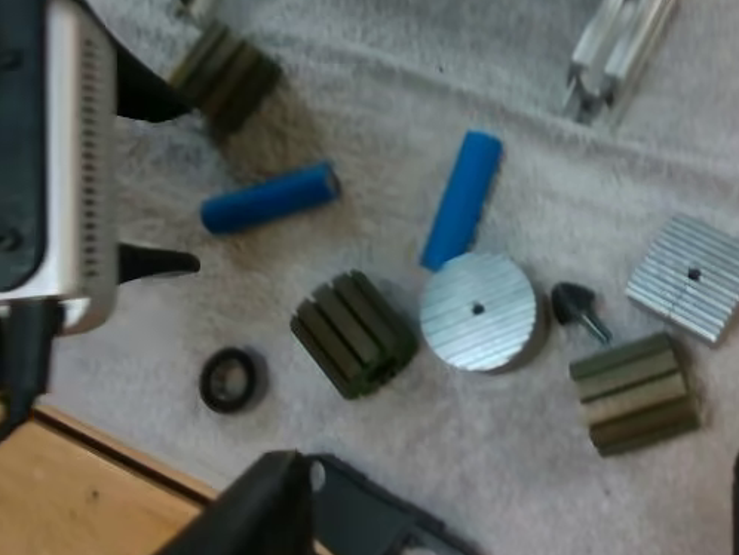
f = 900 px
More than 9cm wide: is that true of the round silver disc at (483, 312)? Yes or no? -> no
